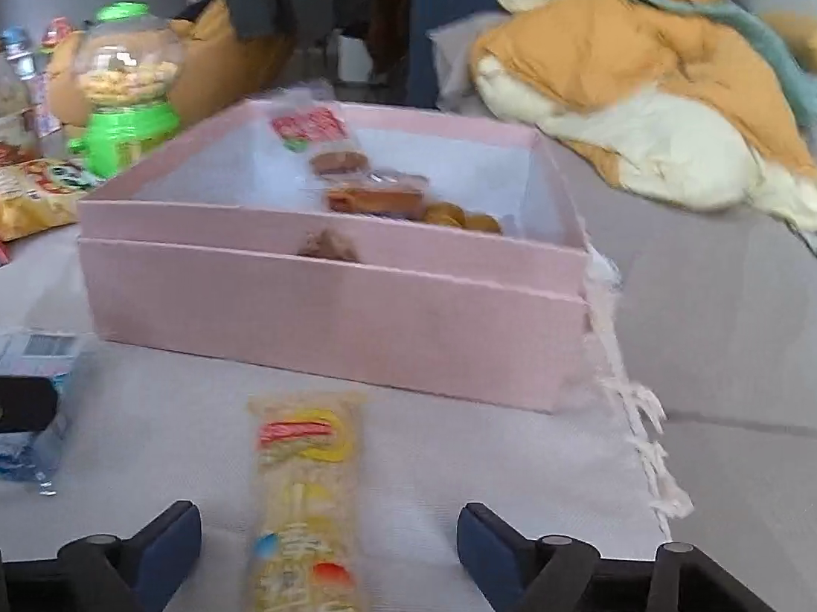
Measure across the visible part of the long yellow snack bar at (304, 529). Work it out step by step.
Actual span: about 2.6 cm
Edges: (255, 529), (356, 529)
Span in pixels = 356 - 255 = 101 px
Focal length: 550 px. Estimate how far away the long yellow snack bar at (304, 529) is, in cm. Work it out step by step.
Distance = focal length * actual span / span in pixels = 550 * 2.6 / 101 = 14.2 cm
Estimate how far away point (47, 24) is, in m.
2.463
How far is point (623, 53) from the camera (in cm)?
68.5
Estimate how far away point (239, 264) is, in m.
0.192
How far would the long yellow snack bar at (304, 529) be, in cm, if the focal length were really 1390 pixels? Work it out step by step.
Distance = focal length * actual span / span in pixels = 1390 * 2.6 / 101 = 35.8 cm
